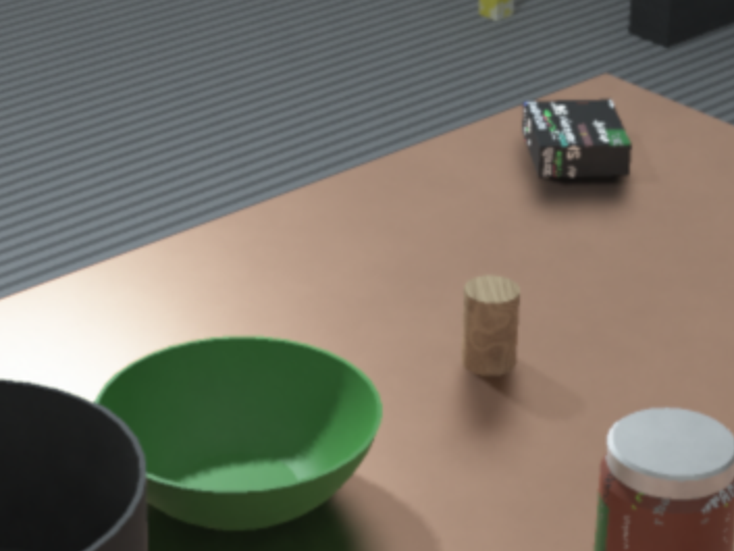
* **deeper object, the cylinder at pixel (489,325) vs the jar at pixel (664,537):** The cylinder
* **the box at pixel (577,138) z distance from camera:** 1.65 m
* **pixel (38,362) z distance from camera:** 1.39 m
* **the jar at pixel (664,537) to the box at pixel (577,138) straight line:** 0.62 m
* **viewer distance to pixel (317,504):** 1.21 m
